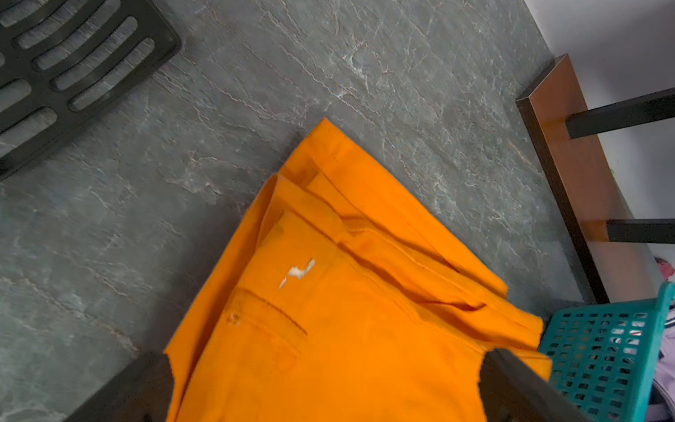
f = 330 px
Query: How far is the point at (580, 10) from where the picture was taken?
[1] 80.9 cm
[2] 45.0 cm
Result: [2]
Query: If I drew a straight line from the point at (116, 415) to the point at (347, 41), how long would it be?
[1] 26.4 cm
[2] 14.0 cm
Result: [1]
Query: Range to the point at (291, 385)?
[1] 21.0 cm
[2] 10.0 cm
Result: [1]
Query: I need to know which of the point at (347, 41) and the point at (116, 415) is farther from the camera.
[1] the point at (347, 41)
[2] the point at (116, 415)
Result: [1]
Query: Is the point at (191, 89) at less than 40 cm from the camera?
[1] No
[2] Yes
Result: [2]
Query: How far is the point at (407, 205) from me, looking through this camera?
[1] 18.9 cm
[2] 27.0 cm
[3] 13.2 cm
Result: [2]
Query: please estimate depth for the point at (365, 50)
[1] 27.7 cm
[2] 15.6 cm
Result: [1]
